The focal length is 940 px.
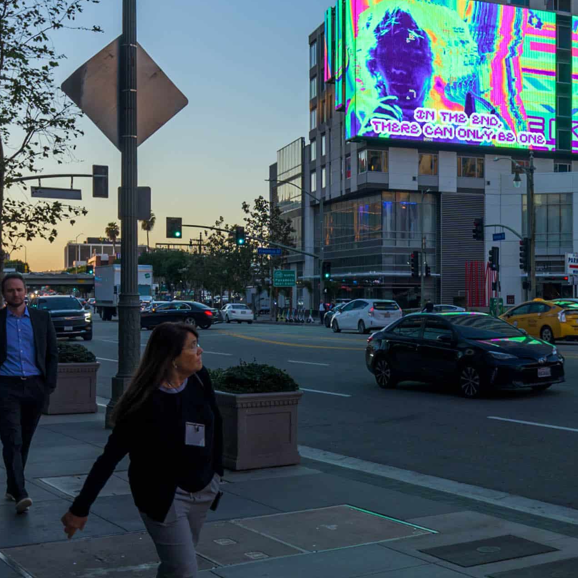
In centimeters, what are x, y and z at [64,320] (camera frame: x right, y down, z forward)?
(-863, 121, 3639)

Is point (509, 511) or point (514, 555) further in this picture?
point (509, 511)

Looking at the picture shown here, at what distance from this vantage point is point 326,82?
261ft

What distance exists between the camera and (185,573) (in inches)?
163

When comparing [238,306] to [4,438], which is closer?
[4,438]

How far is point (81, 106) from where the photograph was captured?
11104 mm

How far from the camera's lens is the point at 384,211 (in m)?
73.1

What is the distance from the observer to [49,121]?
1791 centimetres

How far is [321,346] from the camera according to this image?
3130cm

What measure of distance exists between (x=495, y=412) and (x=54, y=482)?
302 inches

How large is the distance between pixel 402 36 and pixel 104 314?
95.8 feet

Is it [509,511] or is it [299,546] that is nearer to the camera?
[299,546]

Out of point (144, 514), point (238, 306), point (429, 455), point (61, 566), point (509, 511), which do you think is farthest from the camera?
point (238, 306)

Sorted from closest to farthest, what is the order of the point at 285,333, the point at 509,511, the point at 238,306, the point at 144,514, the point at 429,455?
the point at 144,514 < the point at 509,511 < the point at 429,455 < the point at 285,333 < the point at 238,306

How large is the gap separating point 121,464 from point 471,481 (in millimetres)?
3632

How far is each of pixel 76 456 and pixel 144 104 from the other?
4.08 metres

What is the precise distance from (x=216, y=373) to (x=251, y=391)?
0.58 metres

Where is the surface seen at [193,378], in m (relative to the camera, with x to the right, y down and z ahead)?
(-0.45, 0.42, 4.38)

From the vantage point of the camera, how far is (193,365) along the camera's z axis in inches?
167

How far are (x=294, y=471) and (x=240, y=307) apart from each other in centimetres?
5719

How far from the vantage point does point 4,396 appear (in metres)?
7.84

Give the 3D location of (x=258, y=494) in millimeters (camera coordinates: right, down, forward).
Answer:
(-270, 1835, 8292)

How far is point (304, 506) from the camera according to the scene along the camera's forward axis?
7.78 m
